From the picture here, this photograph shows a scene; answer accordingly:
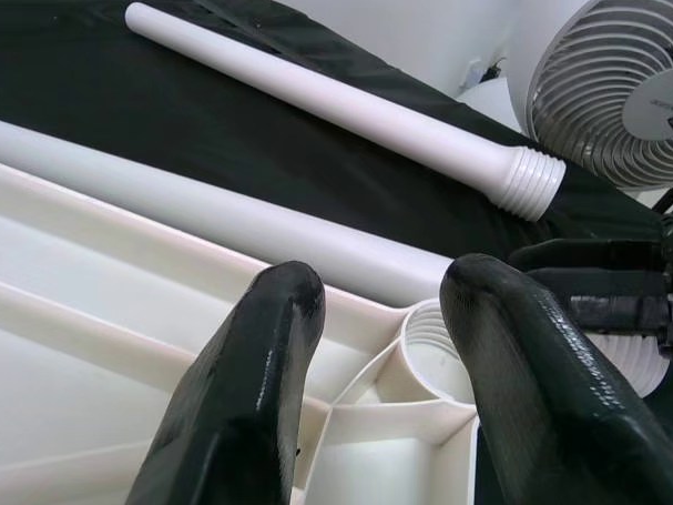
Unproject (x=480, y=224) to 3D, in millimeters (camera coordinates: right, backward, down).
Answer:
(99, -307, -19)

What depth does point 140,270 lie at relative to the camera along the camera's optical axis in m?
0.207

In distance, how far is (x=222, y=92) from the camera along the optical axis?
34.2 centimetres

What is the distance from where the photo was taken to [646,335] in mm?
158

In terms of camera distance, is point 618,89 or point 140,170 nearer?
point 140,170

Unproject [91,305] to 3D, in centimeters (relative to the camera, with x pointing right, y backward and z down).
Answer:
(-10.2, -18.7, 2.2)

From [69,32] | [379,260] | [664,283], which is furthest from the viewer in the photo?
[69,32]

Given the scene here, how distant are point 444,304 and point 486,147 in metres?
0.229

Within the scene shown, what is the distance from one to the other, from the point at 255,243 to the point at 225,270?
0.027 m

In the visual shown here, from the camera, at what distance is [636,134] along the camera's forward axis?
42.3 cm

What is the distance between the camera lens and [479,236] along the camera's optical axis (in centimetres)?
29.9

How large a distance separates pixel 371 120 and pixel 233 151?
0.097 meters

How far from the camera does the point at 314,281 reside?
0.090m

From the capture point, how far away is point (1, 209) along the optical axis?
207mm

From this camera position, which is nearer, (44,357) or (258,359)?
(258,359)

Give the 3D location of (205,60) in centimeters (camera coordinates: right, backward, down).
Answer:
(-10.1, -34.6, -14.8)

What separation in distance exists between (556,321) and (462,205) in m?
0.258

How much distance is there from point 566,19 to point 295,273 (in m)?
0.414

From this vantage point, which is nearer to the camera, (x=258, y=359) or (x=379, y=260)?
(x=258, y=359)

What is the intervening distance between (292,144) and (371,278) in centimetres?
14.2

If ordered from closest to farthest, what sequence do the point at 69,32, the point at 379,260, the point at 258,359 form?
the point at 258,359
the point at 379,260
the point at 69,32

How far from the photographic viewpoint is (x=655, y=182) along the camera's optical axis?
460 millimetres

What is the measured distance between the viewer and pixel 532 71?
1.329 ft
